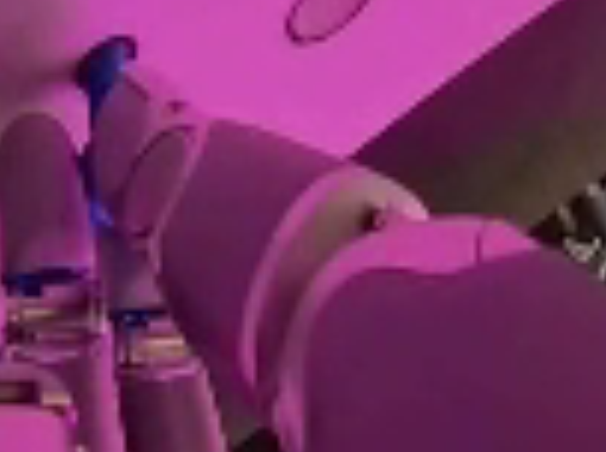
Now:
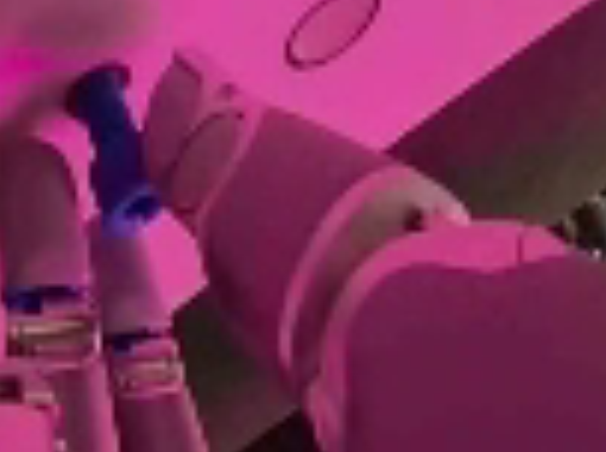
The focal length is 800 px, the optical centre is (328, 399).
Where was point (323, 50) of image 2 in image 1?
[323, 26]
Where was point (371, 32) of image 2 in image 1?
[370, 8]
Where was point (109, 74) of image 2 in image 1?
[117, 47]
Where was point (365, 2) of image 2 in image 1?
out of view
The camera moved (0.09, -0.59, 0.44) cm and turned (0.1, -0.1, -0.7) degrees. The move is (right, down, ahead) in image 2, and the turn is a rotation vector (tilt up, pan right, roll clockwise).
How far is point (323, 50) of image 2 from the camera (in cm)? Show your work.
Same point in image 1: (323, 26)
Lens distortion: too large to triangulate
Depth ≈ 16.5 cm
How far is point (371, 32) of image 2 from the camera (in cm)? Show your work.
Same point in image 1: (370, 8)
Lens distortion: too large to triangulate
Depth ≈ 17.5 cm
